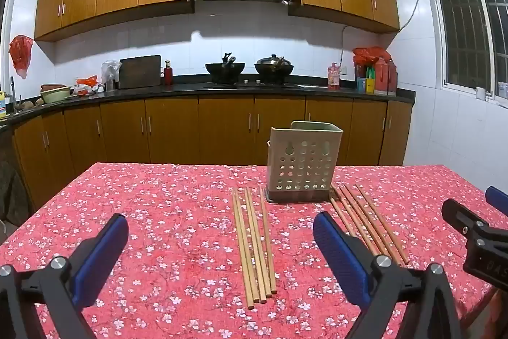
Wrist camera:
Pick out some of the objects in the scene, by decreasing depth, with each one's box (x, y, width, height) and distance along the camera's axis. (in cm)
red bottle: [163, 60, 9, 26], 188.2 cm
red plastic bag: [76, 75, 21, 12], 186.5 cm
red plastic bag: [353, 46, 39, 20], 174.0 cm
black cooking pot: [255, 54, 39, 31], 161.6 cm
red bottle: [387, 59, 10, 36], 160.4 cm
pink bottle: [374, 57, 14, 38], 160.1 cm
black cooking pot: [205, 53, 40, 31], 159.8 cm
plastic utensil holder: [266, 121, 77, 82], 38.1 cm
wooden chopstick: [232, 191, 22, 118], 26.2 cm
wooden chopstick: [340, 184, 60, 81], 25.8 cm
wooden chopstick: [245, 187, 26, 116], 24.1 cm

